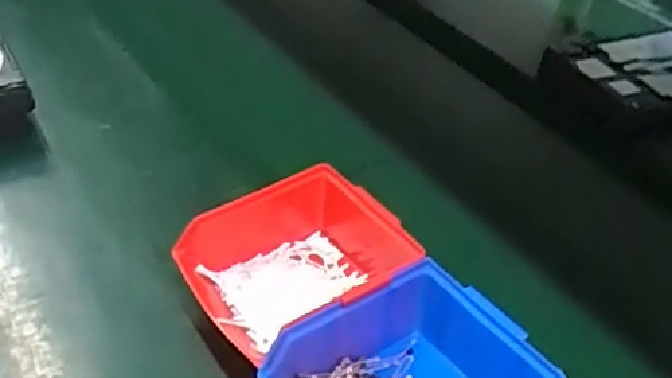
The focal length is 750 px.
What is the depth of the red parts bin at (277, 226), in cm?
52.5
